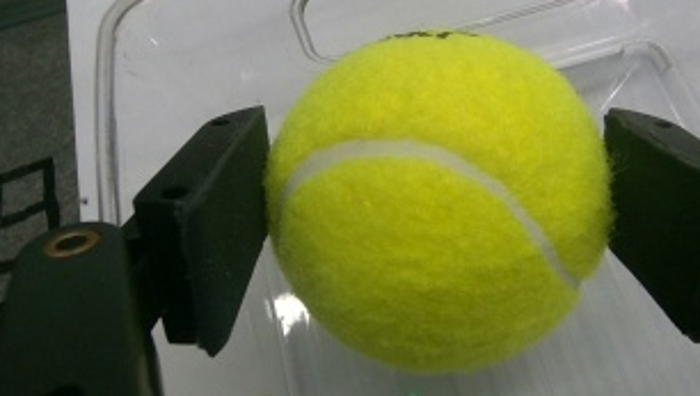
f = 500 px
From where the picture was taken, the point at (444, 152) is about 64 mm away.
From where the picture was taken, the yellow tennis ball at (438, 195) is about 64 mm away.
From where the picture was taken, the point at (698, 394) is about 121 mm away.
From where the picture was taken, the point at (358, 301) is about 72 mm away.
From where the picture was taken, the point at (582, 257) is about 73 mm away.
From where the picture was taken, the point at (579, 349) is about 128 mm away.
